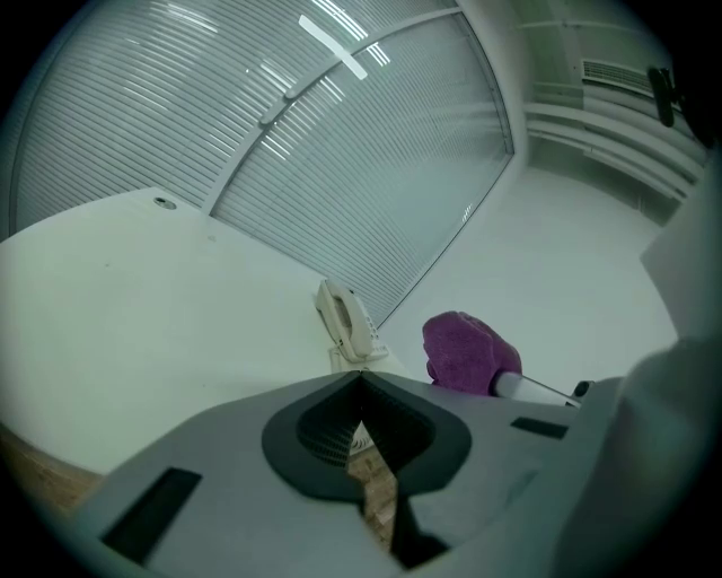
Next: the spot at pixel [256, 306] or the cloth at [468, 353], which is closer to the camera?
=> The cloth at [468, 353].
Next: the spot at pixel [270, 359] or the spot at pixel [223, 395], which is closer to the camera?
=> The spot at pixel [223, 395].
Next: the spot at pixel [494, 233] or the spot at pixel [230, 271], which is closer to the camera?
=> The spot at pixel [230, 271].
Next: the spot at pixel [314, 342] or the spot at pixel [388, 195], which is closer to the camera?
=> The spot at pixel [314, 342].
I'm wondering how far the spot at pixel [223, 395] is from the spot at pixel [494, 233].
=> About 1.381 m.
If I drew a straight line from the cloth at [468, 353] to the spot at pixel [314, 342], how long would it be?
=> About 0.276 m.
